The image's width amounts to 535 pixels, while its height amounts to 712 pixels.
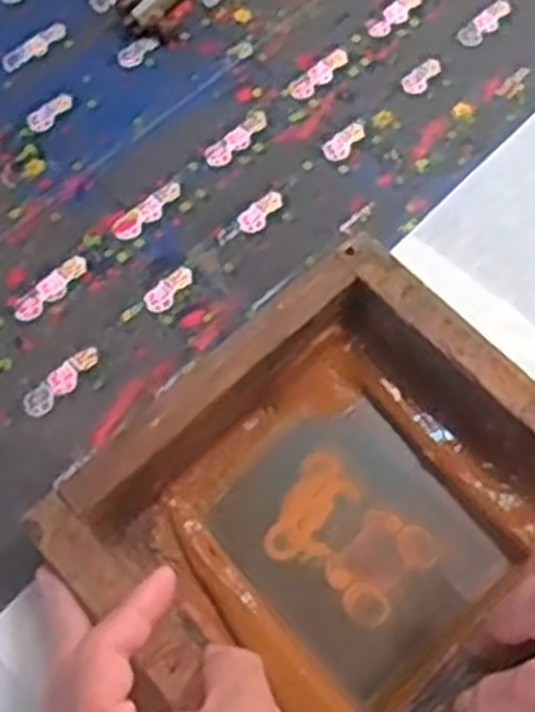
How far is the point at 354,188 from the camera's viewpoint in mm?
588

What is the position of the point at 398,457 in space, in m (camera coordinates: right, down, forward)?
(0.072, 0.056, 0.501)

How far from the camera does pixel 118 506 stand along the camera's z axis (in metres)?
0.465

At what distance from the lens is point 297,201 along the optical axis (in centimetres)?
58.5

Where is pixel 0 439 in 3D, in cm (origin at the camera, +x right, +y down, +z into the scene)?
(-14.4, 4.6, 52.4)

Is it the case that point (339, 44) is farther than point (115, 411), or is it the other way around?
point (339, 44)

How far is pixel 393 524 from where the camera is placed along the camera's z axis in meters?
0.486

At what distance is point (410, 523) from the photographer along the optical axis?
486 millimetres

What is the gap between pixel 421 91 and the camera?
0.622 meters

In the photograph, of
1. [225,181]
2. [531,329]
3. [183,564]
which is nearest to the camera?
[183,564]

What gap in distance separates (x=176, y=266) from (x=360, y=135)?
15.1 cm

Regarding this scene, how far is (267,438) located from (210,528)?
59mm

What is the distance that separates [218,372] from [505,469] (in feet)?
0.522

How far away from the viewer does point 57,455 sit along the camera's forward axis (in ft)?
1.693

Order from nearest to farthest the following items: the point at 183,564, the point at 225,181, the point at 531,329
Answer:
the point at 183,564
the point at 531,329
the point at 225,181

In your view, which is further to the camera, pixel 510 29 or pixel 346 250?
pixel 510 29

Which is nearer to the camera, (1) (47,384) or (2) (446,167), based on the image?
(1) (47,384)

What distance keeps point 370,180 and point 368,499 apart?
21.2 centimetres

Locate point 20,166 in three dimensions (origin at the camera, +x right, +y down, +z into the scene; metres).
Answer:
(-0.154, -0.119, 0.608)

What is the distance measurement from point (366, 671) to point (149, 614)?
0.120 m

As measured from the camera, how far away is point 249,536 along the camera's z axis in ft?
1.598

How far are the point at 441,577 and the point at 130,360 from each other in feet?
0.692

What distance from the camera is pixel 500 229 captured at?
56.6 cm
